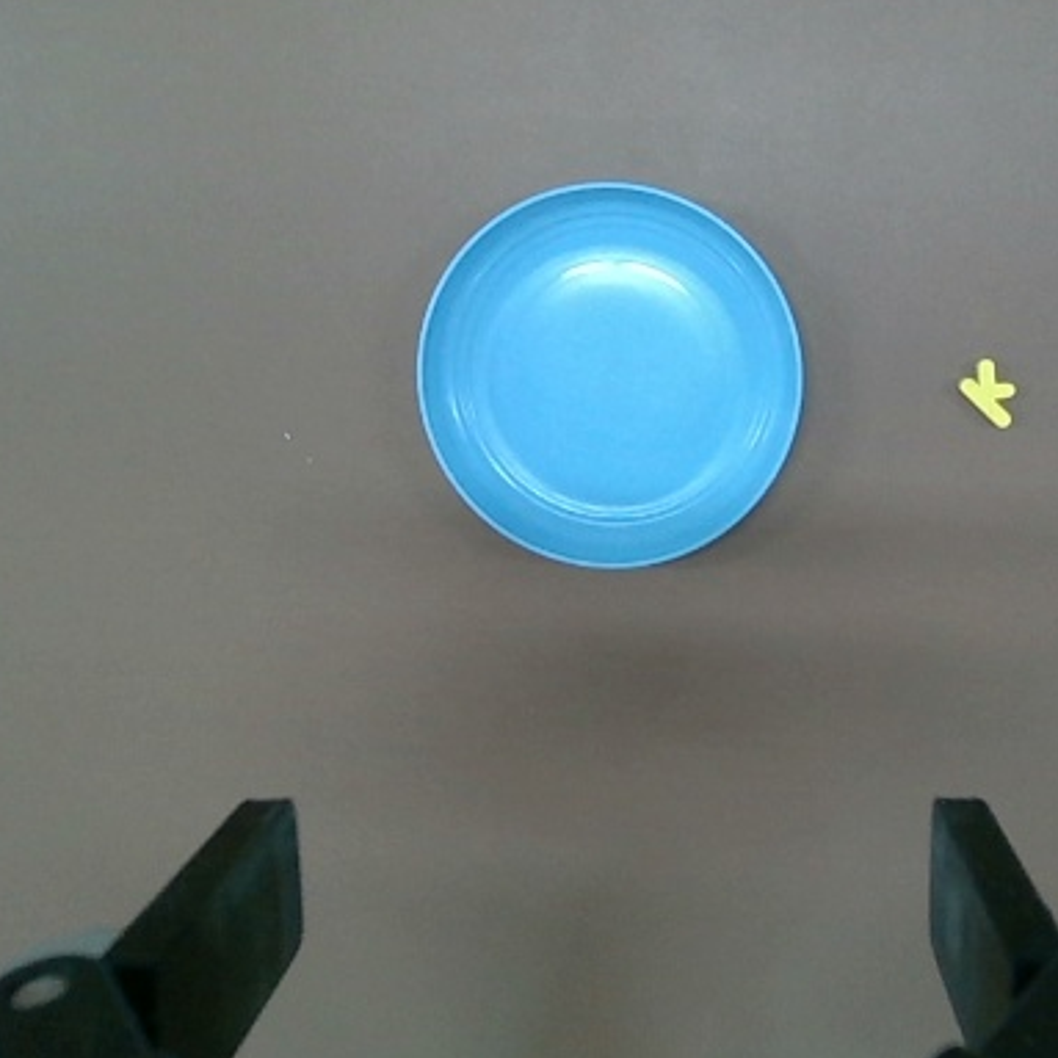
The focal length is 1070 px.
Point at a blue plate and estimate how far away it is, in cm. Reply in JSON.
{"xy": [611, 379], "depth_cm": 56.4}
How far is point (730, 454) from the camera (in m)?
0.561
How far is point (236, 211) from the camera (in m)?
0.569
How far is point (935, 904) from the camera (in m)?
0.149
